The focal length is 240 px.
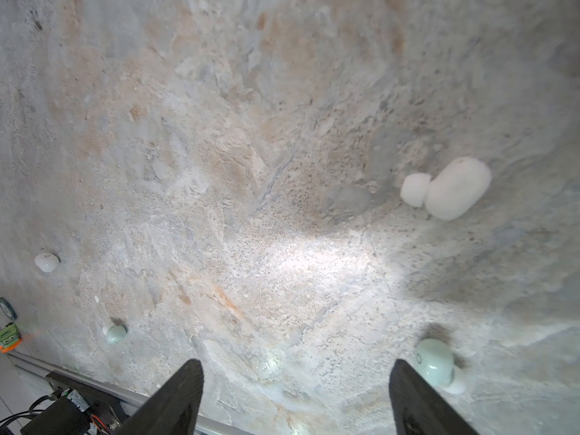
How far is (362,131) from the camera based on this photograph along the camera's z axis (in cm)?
10.2

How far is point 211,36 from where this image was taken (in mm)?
116

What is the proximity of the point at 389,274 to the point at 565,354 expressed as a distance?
7.2 centimetres

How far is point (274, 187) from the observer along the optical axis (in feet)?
0.415

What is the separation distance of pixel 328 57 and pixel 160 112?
9.8cm

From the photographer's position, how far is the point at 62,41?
0.155 metres

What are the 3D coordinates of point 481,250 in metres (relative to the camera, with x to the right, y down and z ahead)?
(0.077, 0.013, 0.097)

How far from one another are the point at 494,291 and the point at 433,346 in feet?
0.120

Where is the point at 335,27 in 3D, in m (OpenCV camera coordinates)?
(0.017, -0.066, 0.095)

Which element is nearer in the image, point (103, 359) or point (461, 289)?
point (461, 289)

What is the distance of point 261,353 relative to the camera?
17.3 centimetres

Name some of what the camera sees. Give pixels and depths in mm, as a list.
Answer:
- white earbud (446, 188): 86 mm
- mint earbud (435, 363): 115 mm

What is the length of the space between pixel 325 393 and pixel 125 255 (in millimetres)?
187

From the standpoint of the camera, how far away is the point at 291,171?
4.73 inches

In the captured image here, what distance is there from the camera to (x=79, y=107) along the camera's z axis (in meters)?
0.168

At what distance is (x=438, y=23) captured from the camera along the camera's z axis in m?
0.083

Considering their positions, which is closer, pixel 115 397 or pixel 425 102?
pixel 425 102

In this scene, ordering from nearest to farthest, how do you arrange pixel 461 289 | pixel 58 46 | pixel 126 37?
pixel 461 289
pixel 126 37
pixel 58 46
